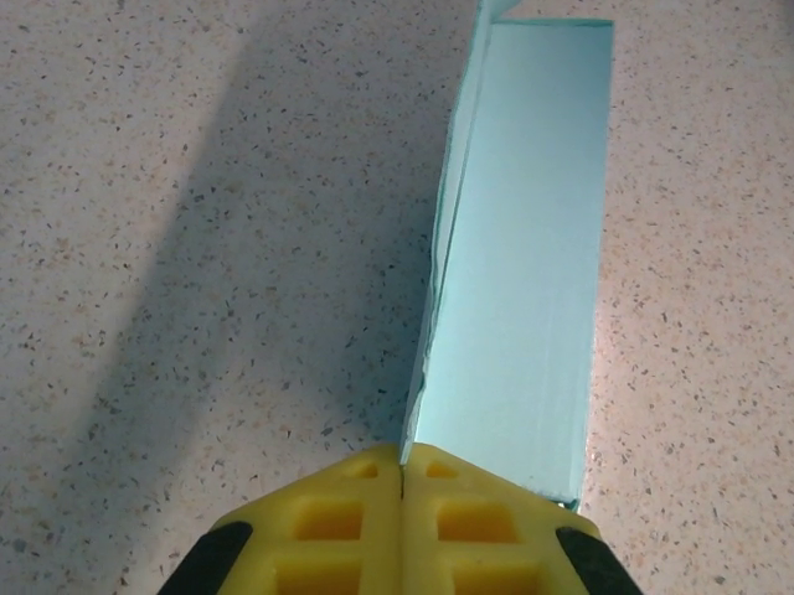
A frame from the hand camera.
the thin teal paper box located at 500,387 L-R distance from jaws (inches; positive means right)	+1
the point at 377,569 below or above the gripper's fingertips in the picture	below
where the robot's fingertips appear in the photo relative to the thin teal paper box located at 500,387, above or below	below
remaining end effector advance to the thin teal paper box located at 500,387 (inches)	1
